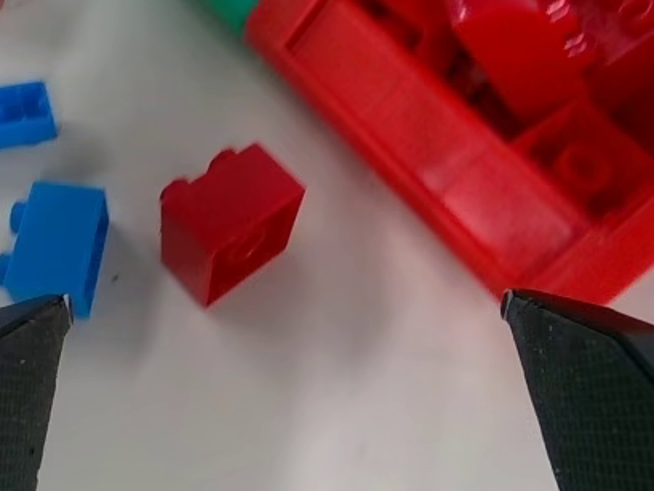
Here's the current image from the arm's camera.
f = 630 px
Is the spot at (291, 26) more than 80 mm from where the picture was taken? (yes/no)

Yes

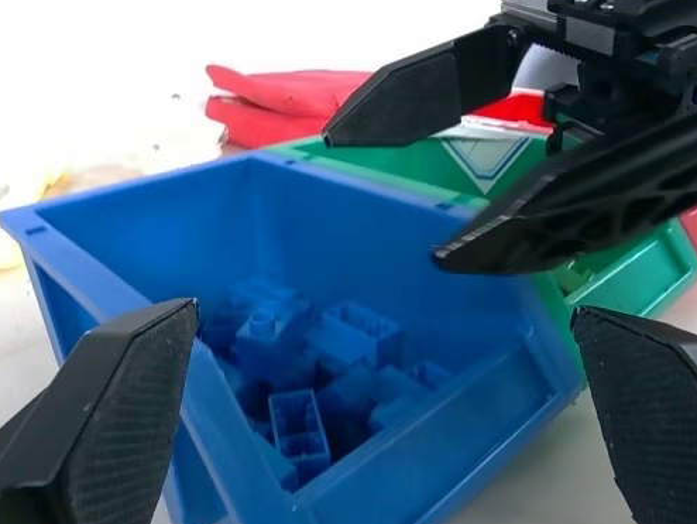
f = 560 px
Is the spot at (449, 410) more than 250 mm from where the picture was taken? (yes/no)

No

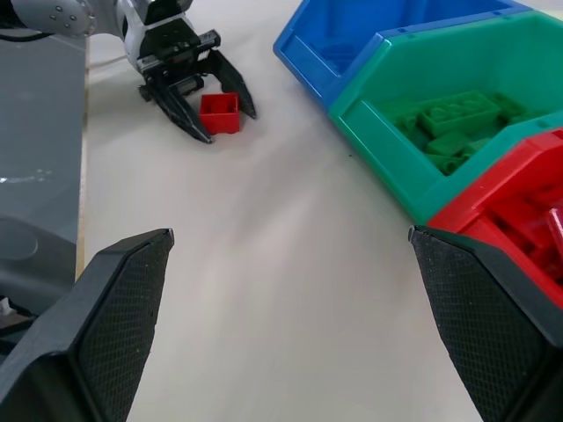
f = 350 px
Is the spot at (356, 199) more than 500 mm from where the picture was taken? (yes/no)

No

